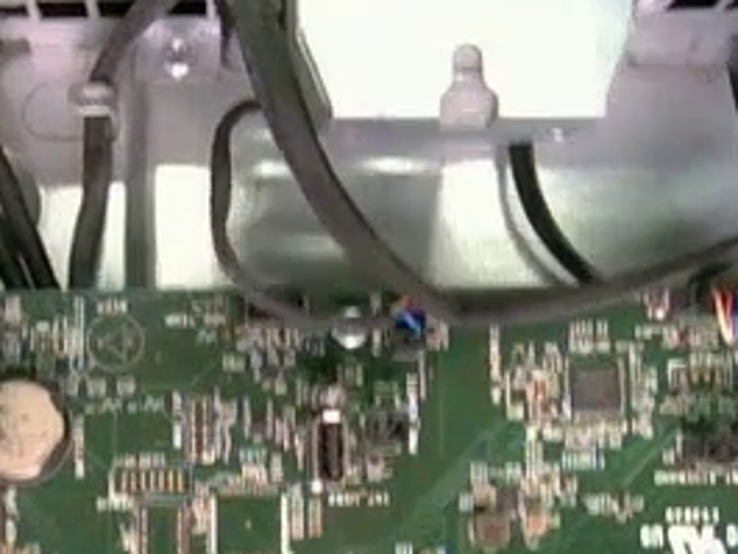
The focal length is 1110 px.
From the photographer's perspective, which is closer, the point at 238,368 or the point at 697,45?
the point at 238,368

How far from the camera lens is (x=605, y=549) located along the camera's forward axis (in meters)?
0.238

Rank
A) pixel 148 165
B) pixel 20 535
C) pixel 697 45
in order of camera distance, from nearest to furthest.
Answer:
pixel 20 535 → pixel 148 165 → pixel 697 45

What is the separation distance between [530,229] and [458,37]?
10.3cm

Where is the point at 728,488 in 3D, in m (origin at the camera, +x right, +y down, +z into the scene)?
(0.076, 0.045, 0.243)

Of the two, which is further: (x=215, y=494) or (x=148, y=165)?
(x=148, y=165)

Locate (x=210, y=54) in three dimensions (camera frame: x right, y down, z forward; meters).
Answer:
(-0.037, -0.051, 0.261)

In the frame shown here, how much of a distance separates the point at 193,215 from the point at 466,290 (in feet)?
0.210

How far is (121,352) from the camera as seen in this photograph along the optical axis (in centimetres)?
23.3

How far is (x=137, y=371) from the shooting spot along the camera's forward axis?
23.2 centimetres

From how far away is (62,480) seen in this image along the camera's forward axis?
0.226m

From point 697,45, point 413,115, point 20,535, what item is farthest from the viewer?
point 697,45

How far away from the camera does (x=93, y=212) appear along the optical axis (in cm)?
25.0

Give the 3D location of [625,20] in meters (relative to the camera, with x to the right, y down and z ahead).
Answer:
(0.036, -0.036, 0.170)

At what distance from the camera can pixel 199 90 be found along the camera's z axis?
0.261 m

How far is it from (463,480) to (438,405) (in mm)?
17

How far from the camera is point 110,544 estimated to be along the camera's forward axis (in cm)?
22.4

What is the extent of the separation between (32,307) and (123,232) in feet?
0.102

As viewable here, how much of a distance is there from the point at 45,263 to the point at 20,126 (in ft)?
0.116

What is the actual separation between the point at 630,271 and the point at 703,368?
0.029 m

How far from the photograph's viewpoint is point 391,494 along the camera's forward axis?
23.4 centimetres

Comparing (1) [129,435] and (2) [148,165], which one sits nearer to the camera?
(1) [129,435]

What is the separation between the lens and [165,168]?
257 mm
